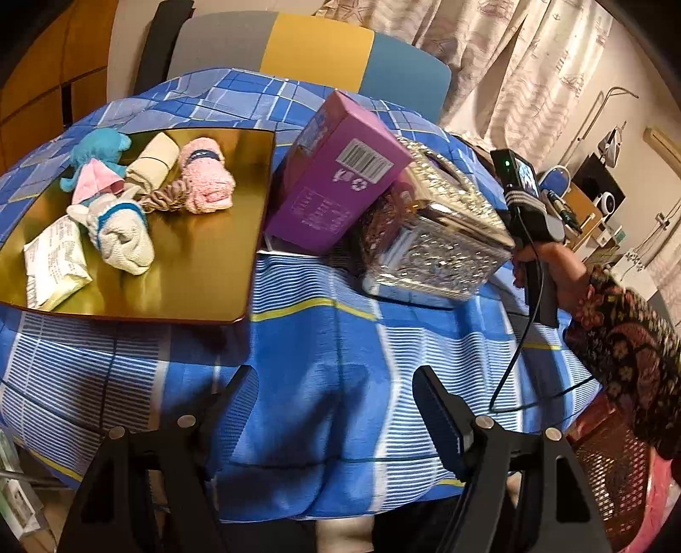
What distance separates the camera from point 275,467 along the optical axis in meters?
0.130

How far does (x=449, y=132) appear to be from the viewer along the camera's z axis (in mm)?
1032

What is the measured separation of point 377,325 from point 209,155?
0.243 meters

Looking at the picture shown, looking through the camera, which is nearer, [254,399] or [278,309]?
[254,399]

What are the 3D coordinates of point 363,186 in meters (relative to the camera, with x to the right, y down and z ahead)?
(0.021, -0.080, 0.175)

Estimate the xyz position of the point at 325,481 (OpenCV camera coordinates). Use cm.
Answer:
(-0.5, 11.3, 13.2)

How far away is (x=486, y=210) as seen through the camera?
0.621 feet

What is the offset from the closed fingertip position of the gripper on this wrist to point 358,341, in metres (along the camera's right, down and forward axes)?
(0.016, -0.005, 0.045)

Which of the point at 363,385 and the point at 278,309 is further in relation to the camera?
the point at 278,309

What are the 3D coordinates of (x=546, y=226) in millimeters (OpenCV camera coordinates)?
(224, -75, 202)

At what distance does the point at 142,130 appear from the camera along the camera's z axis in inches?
12.85

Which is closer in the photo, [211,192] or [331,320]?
[331,320]

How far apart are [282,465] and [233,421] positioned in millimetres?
74

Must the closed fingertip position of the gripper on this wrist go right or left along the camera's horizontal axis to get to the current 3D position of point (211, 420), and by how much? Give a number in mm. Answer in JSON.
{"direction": "left", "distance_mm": 41}

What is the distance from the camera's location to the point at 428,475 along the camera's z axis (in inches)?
5.57

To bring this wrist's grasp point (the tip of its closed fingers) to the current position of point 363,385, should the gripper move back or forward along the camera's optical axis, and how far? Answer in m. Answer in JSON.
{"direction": "forward", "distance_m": 0.026}

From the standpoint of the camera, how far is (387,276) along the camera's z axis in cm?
20.3

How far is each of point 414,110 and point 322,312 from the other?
1.081m

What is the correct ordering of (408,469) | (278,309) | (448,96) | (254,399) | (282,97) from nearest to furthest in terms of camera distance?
1. (254,399)
2. (408,469)
3. (278,309)
4. (282,97)
5. (448,96)

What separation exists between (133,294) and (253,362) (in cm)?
11.1

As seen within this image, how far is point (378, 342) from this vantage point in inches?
7.33

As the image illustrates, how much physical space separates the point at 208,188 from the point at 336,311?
6.41 inches

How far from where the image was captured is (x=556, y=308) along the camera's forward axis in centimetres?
22.9

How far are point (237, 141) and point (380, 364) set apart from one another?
308 mm

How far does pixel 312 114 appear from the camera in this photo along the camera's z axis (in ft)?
1.754

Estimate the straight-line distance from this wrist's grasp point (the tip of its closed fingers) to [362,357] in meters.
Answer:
0.041

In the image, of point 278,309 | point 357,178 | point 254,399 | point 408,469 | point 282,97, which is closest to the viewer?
point 254,399
